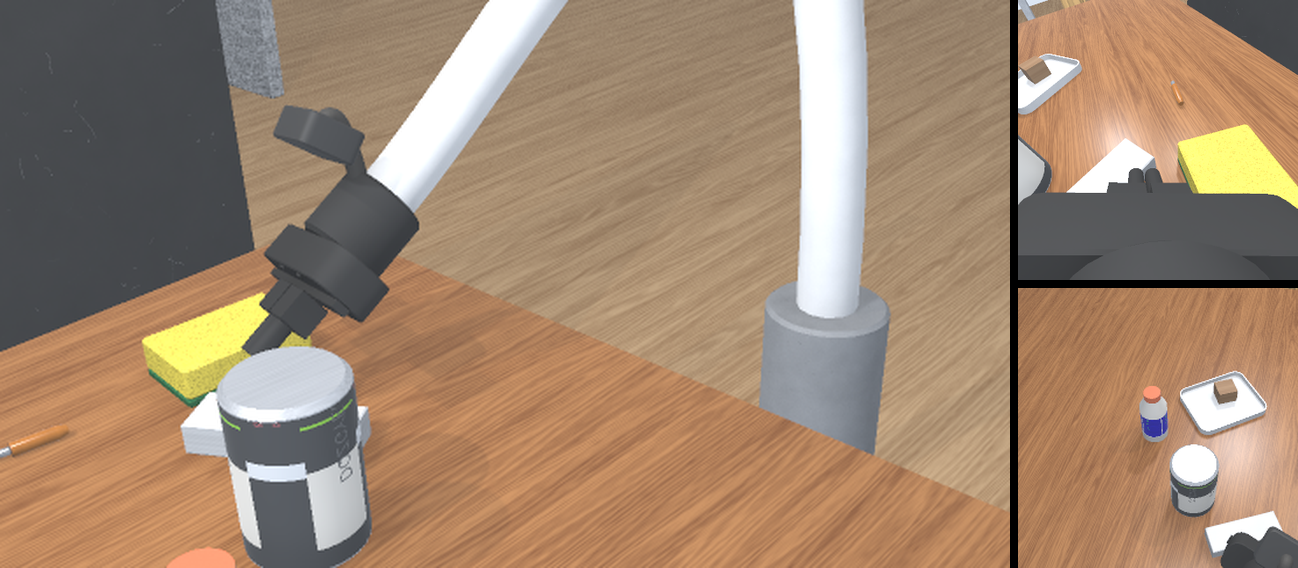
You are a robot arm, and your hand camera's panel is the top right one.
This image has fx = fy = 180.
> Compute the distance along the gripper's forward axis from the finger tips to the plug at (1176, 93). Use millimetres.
125 mm
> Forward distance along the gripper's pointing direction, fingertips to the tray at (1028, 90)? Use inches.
8.9 in
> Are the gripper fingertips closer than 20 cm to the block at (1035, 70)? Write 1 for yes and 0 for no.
0
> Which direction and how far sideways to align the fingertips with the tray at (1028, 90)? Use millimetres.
Left: 201 mm
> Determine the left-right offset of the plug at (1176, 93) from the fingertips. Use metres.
Right: 0.050 m
